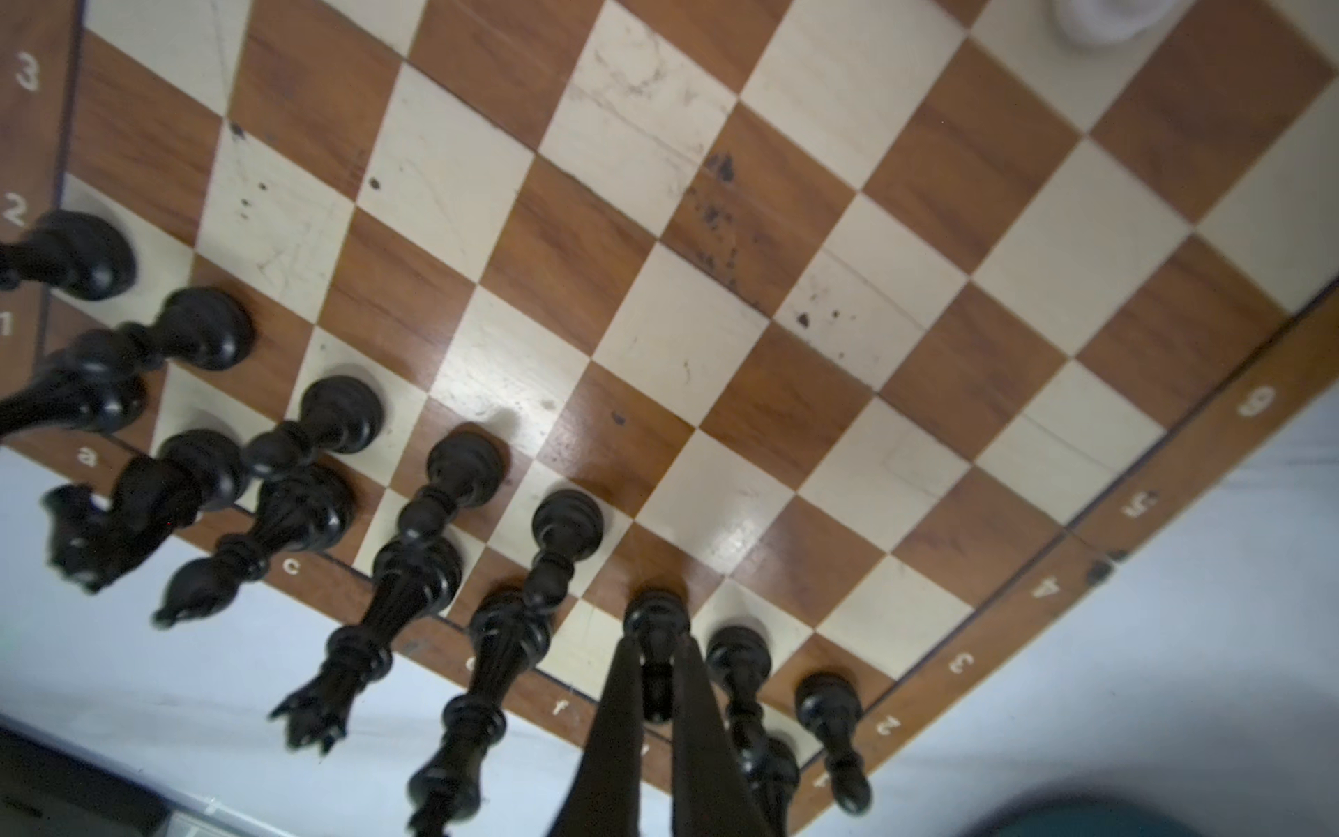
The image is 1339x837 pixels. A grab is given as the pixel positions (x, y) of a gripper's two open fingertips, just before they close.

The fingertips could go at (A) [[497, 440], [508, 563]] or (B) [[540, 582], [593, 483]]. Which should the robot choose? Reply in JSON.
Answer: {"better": "B", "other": "slips"}

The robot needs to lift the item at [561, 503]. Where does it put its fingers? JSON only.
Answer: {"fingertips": [[527, 567], [606, 513]]}

